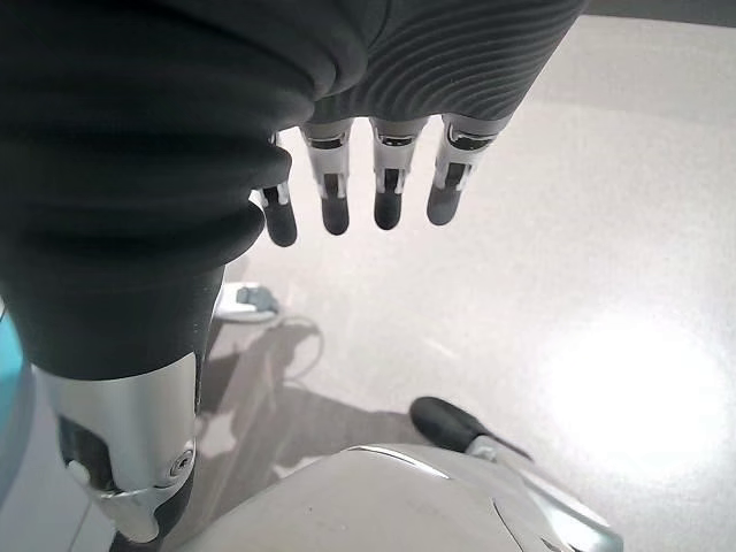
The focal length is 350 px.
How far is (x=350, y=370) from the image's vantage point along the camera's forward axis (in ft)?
2.127

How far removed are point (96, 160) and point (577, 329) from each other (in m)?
0.623

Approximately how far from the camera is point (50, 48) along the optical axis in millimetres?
42

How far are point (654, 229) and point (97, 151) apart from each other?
0.690 metres

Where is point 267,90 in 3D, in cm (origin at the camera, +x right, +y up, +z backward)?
(-1.6, 3.1, -5.9)

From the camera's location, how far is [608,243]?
0.553m

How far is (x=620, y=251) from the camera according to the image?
0.547 m

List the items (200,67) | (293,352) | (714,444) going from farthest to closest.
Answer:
(293,352), (714,444), (200,67)

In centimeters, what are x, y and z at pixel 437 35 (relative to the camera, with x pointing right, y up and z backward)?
(1.5, 5.1, -7.4)

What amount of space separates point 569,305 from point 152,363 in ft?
1.984

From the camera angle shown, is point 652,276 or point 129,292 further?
point 652,276

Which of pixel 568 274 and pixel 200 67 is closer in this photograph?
pixel 200 67

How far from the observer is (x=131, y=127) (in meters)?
0.050

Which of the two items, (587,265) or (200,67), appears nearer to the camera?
(200,67)

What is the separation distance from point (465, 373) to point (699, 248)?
1.282ft

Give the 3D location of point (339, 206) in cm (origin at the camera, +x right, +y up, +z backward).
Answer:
(-1.1, 3.4, -16.7)

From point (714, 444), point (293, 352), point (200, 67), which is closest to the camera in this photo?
point (200, 67)

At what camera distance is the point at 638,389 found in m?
0.510

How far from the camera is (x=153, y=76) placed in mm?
47

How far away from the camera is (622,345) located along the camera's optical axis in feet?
1.723

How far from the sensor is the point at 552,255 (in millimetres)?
573

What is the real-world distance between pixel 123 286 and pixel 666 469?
67.9 cm

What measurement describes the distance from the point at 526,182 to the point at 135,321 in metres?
0.649
